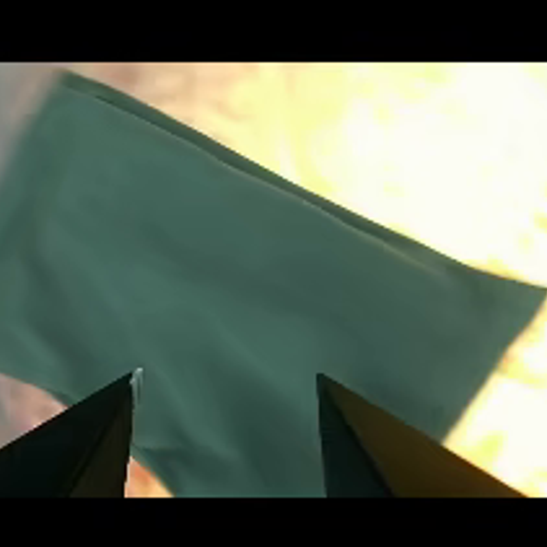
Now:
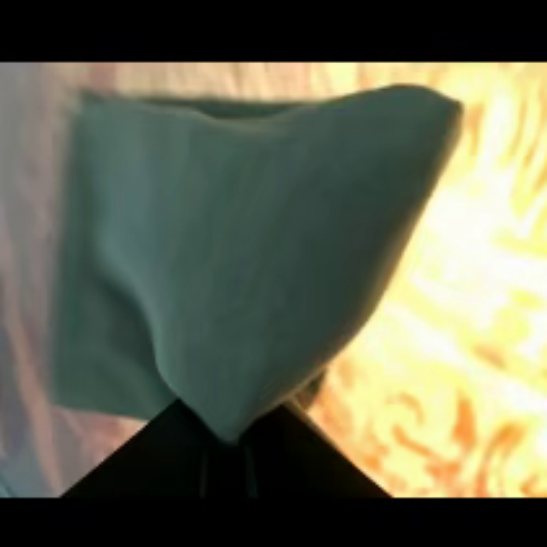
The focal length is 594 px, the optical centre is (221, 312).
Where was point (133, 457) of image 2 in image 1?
on the gripper
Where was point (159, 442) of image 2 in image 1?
on the gripper
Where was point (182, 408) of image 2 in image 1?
on the gripper
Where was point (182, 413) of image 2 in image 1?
on the gripper
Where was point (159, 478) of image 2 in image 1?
on the gripper
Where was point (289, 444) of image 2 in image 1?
on the gripper
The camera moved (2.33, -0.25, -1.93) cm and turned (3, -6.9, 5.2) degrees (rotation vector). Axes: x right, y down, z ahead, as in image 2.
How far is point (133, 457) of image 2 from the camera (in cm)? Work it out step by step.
In image 1: it moves with the camera, so can't triangulate
Estimated depth ≈ 13.7 cm
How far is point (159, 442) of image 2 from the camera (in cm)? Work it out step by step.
In image 1: it moves with the camera, so can't triangulate
Estimated depth ≈ 14.3 cm
